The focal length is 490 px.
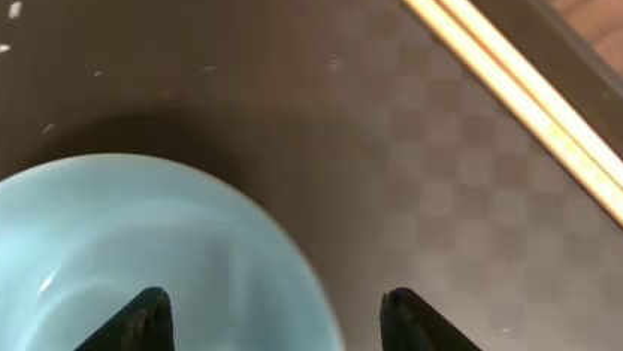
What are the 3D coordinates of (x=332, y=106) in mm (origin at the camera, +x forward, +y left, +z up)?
(176, -7, 25)

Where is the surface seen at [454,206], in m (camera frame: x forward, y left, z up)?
(0.173, -0.049, -0.011)

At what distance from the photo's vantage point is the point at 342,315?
166mm

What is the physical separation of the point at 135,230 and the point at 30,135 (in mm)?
53

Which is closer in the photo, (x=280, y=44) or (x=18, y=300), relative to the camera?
(x=18, y=300)

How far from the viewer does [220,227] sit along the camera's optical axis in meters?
0.167

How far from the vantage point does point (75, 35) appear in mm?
175

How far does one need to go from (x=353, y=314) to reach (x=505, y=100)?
0.305ft

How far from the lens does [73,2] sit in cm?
17.7

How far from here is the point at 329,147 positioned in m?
0.174

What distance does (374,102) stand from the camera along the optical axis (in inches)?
6.96

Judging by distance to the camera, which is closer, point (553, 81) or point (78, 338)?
point (78, 338)

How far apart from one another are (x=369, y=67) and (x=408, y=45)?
0.056 feet

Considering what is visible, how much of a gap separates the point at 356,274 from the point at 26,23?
154 millimetres

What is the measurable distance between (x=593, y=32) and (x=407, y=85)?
7.6cm

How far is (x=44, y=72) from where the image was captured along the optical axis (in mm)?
172

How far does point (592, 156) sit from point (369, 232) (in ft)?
0.275

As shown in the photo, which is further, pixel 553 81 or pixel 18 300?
pixel 553 81

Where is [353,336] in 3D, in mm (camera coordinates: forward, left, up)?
(165, -13, -53)

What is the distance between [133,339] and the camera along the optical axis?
0.073 m

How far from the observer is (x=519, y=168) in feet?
0.576
